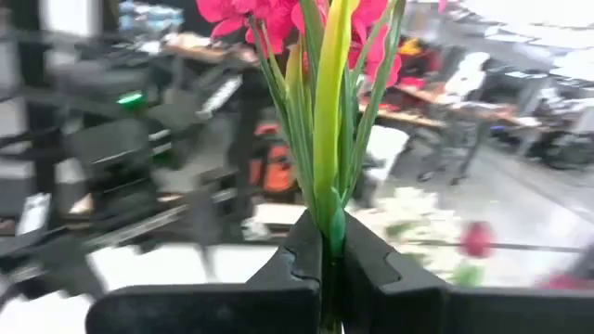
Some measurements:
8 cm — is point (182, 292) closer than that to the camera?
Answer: yes
